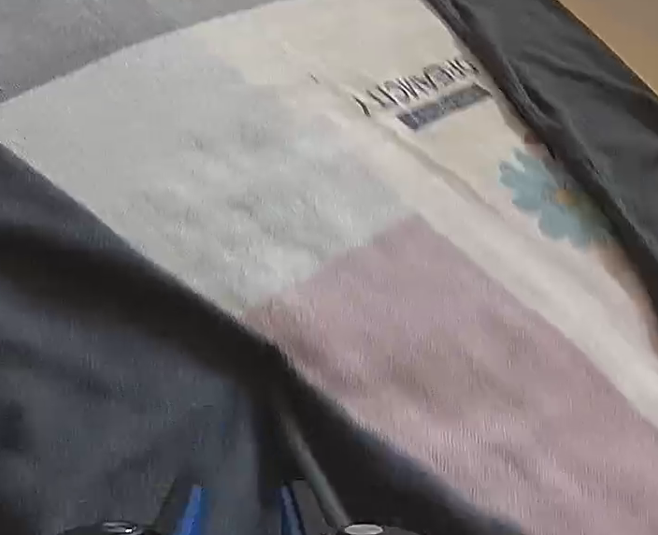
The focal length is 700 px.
camera range to point x=480, y=157 ... 348 mm
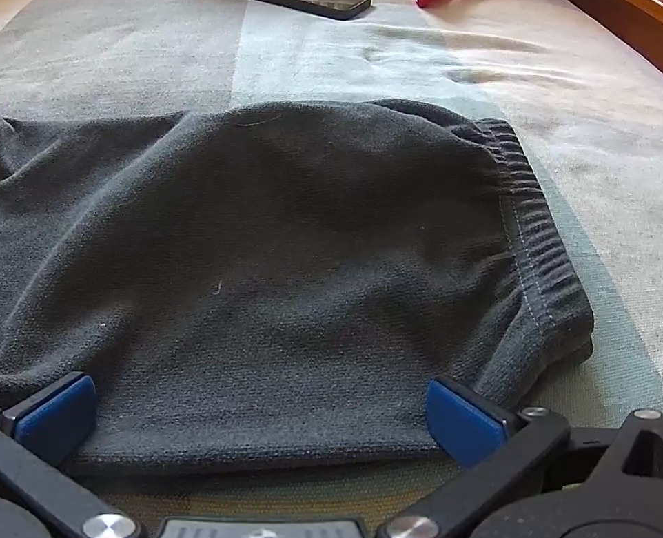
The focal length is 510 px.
camera range to point x=213, y=192 ... 194 mm
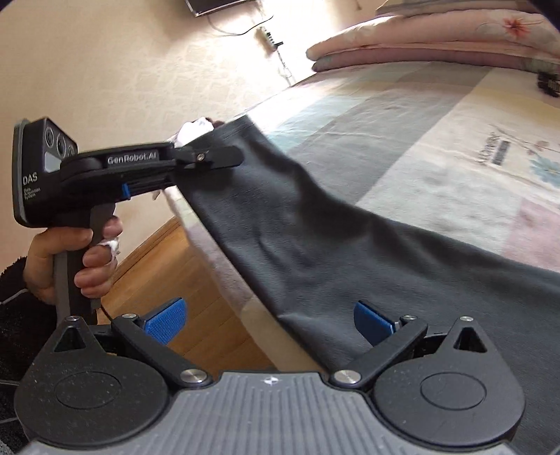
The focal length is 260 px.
camera range to point x=221, y=134 ... 219 mm
